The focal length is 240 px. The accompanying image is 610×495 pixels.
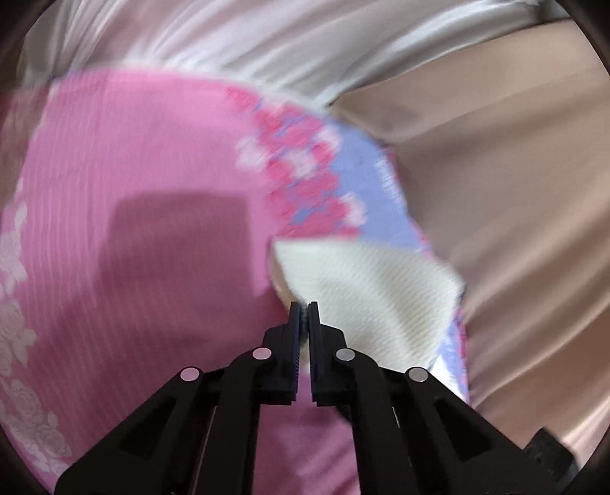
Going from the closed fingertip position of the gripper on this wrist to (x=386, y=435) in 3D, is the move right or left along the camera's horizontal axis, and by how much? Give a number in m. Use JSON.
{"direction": "right", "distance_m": 0.021}

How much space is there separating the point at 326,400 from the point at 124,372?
0.134 meters

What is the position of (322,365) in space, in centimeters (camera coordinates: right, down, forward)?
(0.7, 4.1, 7.7)

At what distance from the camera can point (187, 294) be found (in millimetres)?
157

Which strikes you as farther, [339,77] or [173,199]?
[339,77]

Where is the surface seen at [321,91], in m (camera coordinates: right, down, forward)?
(0.028, -0.238, 0.294)

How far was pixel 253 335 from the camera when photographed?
17.9cm

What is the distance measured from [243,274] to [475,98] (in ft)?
1.333

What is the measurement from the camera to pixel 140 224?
14.1 centimetres

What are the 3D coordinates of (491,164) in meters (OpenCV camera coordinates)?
(0.295, -0.135, 0.261)

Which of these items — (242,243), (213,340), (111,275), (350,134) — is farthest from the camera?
(350,134)

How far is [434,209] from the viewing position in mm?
355

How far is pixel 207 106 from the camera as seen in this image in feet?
0.673

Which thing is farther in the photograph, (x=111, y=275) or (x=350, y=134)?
(x=350, y=134)

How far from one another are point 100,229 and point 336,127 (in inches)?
13.50

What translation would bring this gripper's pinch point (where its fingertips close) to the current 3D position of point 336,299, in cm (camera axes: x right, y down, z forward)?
(2.3, -0.3, 2.2)

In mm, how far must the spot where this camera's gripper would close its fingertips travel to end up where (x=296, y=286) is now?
30

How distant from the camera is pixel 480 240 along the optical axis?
1.035ft

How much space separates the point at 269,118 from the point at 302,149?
59mm

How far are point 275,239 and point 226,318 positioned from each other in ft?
0.285

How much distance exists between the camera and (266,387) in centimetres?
6.7

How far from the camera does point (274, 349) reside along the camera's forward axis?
3.37 inches

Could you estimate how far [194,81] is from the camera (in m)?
0.201

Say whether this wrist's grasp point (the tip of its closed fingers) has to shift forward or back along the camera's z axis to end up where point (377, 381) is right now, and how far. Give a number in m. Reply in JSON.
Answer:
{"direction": "back", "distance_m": 0.068}

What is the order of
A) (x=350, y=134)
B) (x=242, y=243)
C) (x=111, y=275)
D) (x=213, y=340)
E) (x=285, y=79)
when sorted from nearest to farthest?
(x=111, y=275) → (x=213, y=340) → (x=242, y=243) → (x=285, y=79) → (x=350, y=134)

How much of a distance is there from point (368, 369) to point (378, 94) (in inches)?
14.33
